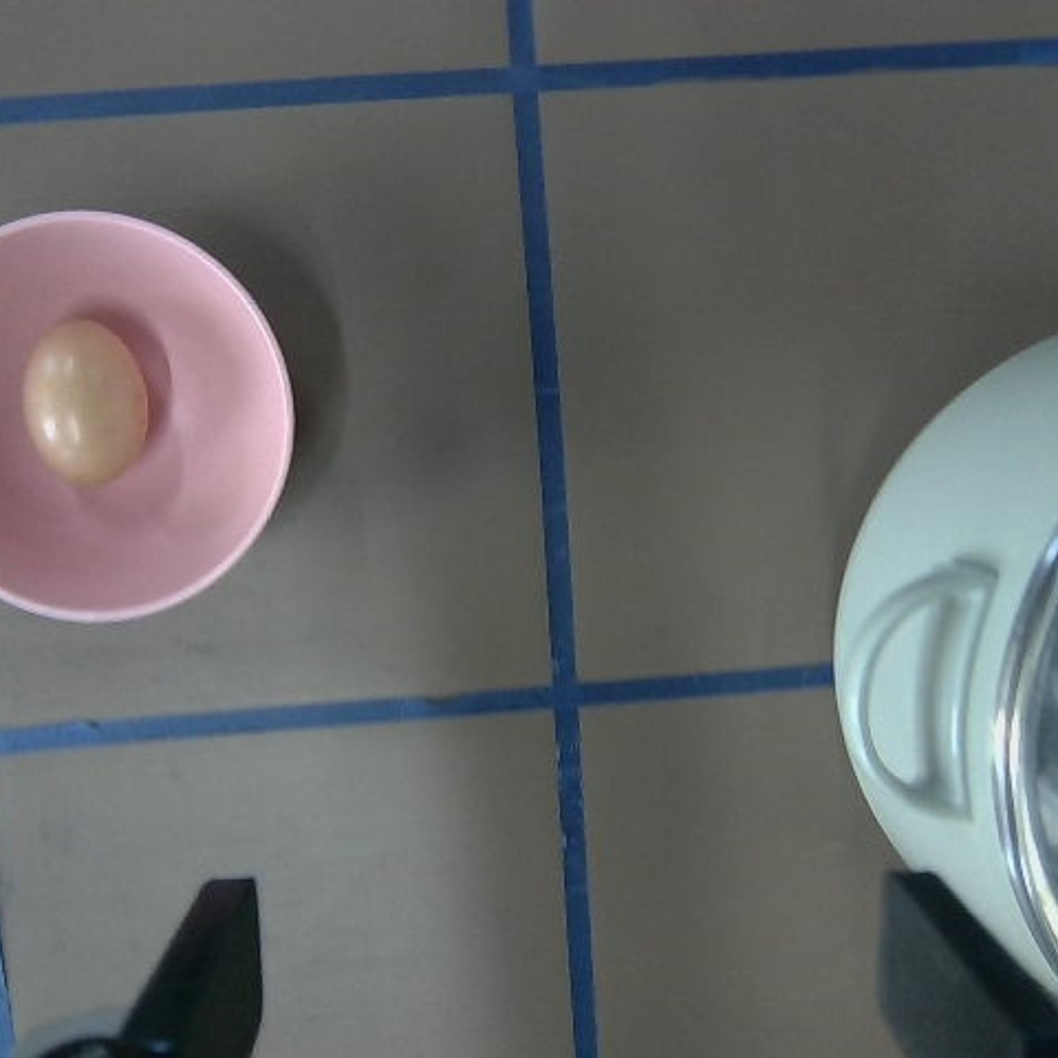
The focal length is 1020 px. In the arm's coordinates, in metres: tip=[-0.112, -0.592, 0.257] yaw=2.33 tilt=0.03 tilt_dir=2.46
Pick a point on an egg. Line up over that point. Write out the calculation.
Egg: at (84, 384)
Spot straight below the gripper: (498, 613)
Offset right in the image: about -0.149 m
Offset up in the image: about 0.092 m
Image right, in the arm's axes = (cos(yaw), sin(yaw)) = (cos(2.33), sin(2.33)) = (-0.688, 0.725)
Image up, in the arm's axes = (-sin(yaw), cos(yaw)) = (-0.725, -0.688)
Move = offset right * image right + offset up * image up = -0.149 * (-0.688, 0.725) + 0.092 * (-0.725, -0.688) = (0.036, -0.171) m
Goal = tip + move = (-0.112, -0.592) + (0.036, -0.171) = (-0.076, -0.763) m
Distance to move = sqrt(0.036^2 + (-0.171)^2) = 0.175 m
Lined up before the move (within 0.02 m)? 0.175 >= 0.02, so no
